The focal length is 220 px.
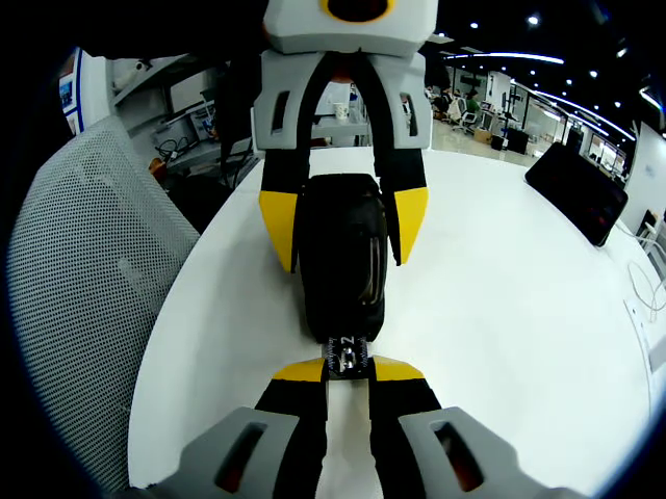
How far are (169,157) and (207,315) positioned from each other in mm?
1299

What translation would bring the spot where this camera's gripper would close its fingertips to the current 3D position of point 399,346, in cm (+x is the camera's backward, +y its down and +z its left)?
(-0.5, -0.3, -3.3)

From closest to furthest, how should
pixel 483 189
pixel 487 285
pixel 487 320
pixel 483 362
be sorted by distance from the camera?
pixel 483 362, pixel 487 320, pixel 487 285, pixel 483 189

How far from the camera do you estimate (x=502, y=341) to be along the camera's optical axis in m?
0.12

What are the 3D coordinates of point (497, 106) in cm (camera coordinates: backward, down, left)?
(-315.7, -335.8, -350.3)

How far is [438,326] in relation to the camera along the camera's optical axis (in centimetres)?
13.8

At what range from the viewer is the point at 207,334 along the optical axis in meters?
0.14

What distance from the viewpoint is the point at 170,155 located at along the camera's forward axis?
879 mm

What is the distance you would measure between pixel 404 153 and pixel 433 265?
0.347ft

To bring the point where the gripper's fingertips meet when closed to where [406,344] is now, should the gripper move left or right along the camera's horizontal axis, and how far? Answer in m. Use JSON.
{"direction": "right", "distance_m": 0.038}

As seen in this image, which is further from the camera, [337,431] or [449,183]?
[449,183]

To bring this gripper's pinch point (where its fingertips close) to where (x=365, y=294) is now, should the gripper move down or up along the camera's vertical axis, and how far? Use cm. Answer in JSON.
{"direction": "up", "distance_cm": 4.3}

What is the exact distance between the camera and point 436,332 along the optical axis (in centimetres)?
13.5

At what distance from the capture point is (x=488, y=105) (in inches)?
119.12

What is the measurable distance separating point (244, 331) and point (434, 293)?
14.4 centimetres

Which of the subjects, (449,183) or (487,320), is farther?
(449,183)

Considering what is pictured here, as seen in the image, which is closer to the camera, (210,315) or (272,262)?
(210,315)

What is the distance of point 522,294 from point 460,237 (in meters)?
0.09

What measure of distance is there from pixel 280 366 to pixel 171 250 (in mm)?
189

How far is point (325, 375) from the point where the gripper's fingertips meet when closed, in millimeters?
39

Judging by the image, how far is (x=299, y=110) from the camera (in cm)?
9.4

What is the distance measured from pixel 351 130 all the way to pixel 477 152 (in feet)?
9.66

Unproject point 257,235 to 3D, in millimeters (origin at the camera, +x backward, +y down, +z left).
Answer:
(-219, -21, 89)

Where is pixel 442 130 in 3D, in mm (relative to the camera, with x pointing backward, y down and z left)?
(-3451, -2421, -1943)

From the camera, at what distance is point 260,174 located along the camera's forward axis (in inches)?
13.60

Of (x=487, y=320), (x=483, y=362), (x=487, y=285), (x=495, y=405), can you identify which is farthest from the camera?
(x=487, y=285)

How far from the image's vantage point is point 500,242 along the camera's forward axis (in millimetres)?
197
